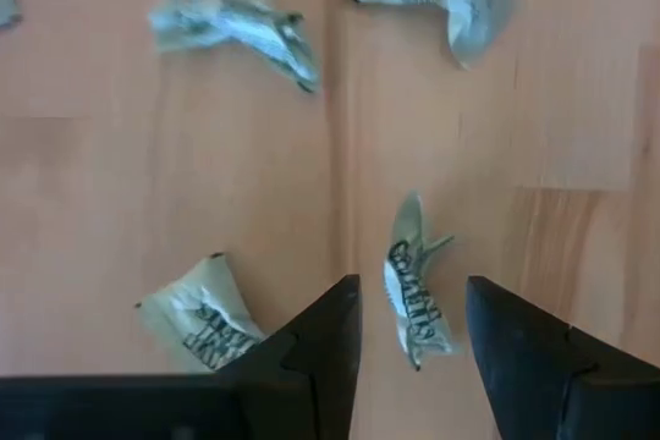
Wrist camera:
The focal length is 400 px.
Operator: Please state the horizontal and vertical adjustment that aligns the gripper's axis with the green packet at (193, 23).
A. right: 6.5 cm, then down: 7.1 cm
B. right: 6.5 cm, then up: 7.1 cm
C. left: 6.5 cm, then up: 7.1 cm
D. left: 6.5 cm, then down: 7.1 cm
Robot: C.
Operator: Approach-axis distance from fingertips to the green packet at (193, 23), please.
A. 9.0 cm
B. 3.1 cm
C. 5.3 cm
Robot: B.
